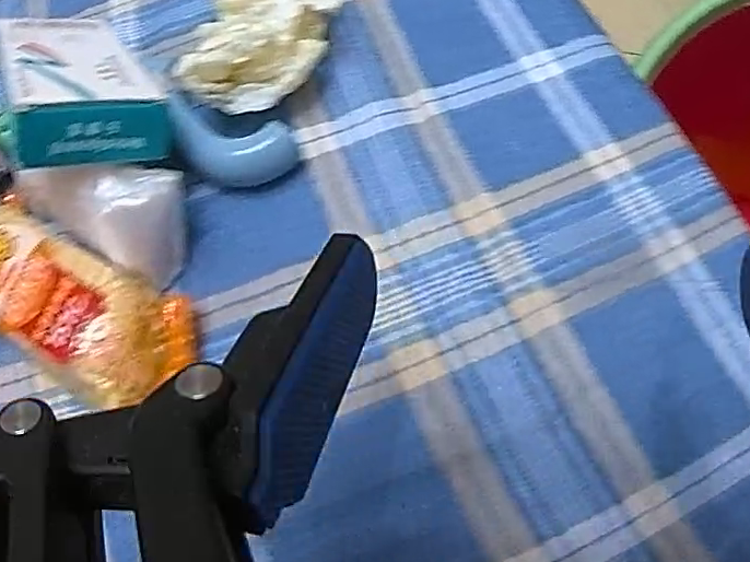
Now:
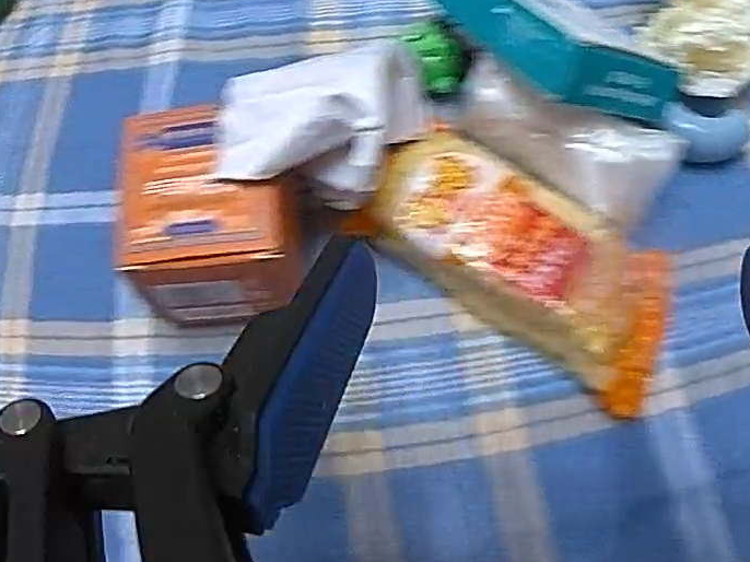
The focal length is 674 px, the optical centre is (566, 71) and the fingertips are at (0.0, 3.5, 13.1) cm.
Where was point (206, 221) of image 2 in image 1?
out of view
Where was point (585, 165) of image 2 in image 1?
[95, 219]
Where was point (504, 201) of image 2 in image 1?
[33, 267]
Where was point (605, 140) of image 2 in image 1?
[102, 191]
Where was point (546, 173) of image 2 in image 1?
[76, 231]
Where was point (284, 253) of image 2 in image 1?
out of view
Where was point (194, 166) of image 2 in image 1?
out of view
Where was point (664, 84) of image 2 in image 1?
[144, 121]
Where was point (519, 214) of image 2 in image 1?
[45, 278]
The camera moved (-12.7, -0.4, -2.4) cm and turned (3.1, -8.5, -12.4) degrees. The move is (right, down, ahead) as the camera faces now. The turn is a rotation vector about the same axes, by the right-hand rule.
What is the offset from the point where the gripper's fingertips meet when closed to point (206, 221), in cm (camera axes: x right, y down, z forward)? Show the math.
Match in image 1: out of view, so can't triangulate
Estimated depth ~ 14.5 cm
Right of the camera ~ -8.8 cm
Down from the camera ~ 3.7 cm
Offset = (right, down, depth) - fingertips = (-8.8, 3.7, 14.5) - (0.0, 3.5, 13.1) = (-8.8, 0.2, 1.4) cm
Between the fingers? no
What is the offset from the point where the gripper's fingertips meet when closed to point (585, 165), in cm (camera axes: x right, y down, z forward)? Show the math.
Match in image 1: (95, 219)
Lens distortion: too large to triangulate
Estimated depth ~ 19.9 cm
Right of the camera = (x - centre x) * depth / focal length = (585 - 566) * 19.9 / 674 = 0.6 cm
Down from the camera = (y - centre y) * depth / focal length = (165 - 71) * 19.9 / 674 = 2.8 cm
Offset = (right, down, depth) - fingertips = (0.6, 2.8, 19.9) - (0.0, 3.5, 13.1) = (0.6, -0.7, 6.8) cm
Between the fingers? no
